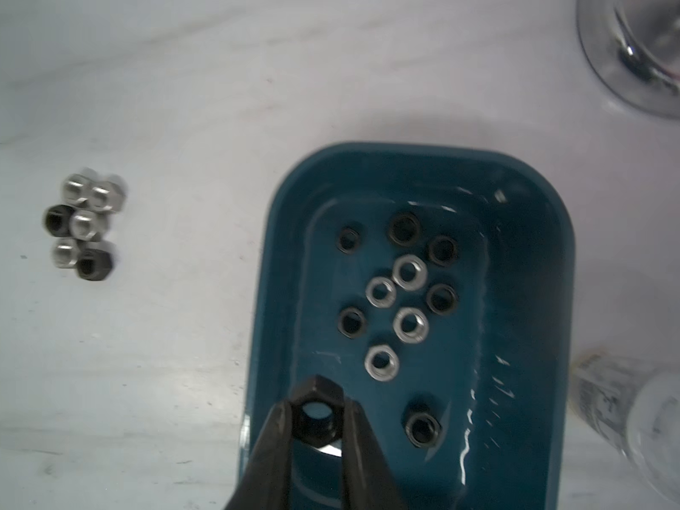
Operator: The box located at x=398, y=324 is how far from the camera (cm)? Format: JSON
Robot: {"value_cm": 20.9}
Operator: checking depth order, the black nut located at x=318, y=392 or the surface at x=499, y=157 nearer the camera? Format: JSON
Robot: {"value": "black nut located at x=318, y=392"}
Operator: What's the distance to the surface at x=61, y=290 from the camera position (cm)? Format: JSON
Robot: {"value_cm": 23.2}
